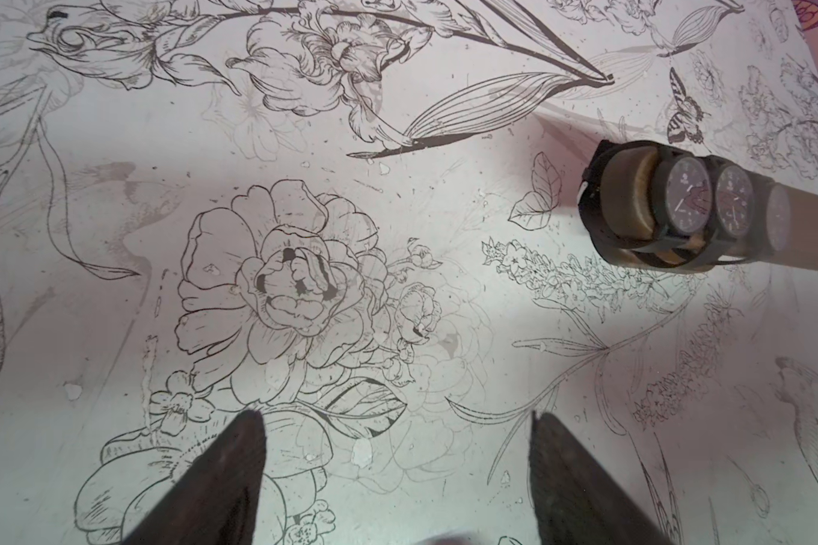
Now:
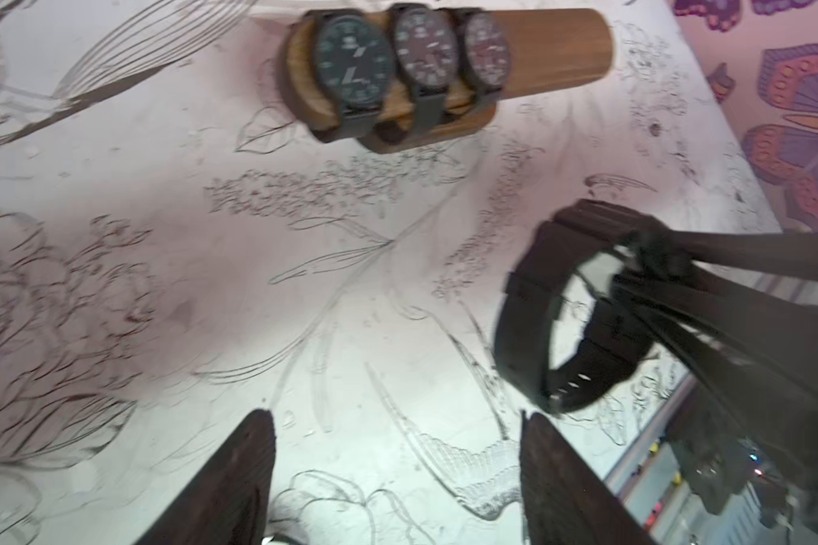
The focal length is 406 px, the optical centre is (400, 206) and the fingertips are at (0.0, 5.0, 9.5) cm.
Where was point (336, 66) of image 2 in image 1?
[673, 194]
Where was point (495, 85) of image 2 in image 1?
[775, 250]
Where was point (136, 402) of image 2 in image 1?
[406, 405]
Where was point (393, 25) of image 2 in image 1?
[716, 174]
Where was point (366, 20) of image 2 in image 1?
[696, 163]
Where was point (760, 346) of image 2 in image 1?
out of view
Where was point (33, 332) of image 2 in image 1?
[356, 312]
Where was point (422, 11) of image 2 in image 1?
[731, 167]
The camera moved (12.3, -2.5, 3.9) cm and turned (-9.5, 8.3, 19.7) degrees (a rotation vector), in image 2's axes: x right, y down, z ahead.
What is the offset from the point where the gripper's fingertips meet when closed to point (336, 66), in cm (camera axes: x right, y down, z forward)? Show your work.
Same point in image 1: (673, 194)
Lens distortion: small
Corrected for the turn = (673, 194) rotated by (9.5, -8.3, -19.7) degrees = (574, 52)
Disparity in x = 574 − 336 = 238 px
Pixels from centre = 574 − 400 = 174 px
Depth = (focal length × move right − pixels from centre × move ahead) / disparity = (406 × 12.3 − 174 × 3.9) / 238 = (4993.8 − 678.6) / 238 = 4315.2 / 238 = 18.1 cm
Right of the camera ≈ -2.8 cm
Down from the camera ≈ -5.8 cm
From the fingertips = (right, down, depth) − fingertips = (-2.8, -5.8, 18.1) − (0.0, 5.0, 9.5) = (-2.8, -10.8, 8.6) cm
Between the fingers? no
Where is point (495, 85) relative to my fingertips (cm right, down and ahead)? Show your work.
Same point in image 1: (775, 250)
Lens distortion: small
Corrected for the turn = (775, 250) rotated by (9.5, -8.3, -19.7) degrees = (668, 75)
Disparity in x = 668 − 495 = 173 px
Pixels from centre = 668 − 400 = 268 px
Depth = (focal length × move right − pixels from centre × move ahead) / disparity = (406 × 12.3 − 268 × 3.9) / 173 = (4993.8 − 1045.2) / 173 = 3948.6 / 173 = 22.8 cm
Right of the camera ≈ 5.4 cm
Down from the camera ≈ -6.4 cm
From the fingertips = (right, down, depth) − fingertips = (5.4, -6.4, 22.8) − (0.0, 5.0, 9.5) = (5.4, -11.4, 13.3) cm
Between the fingers? no
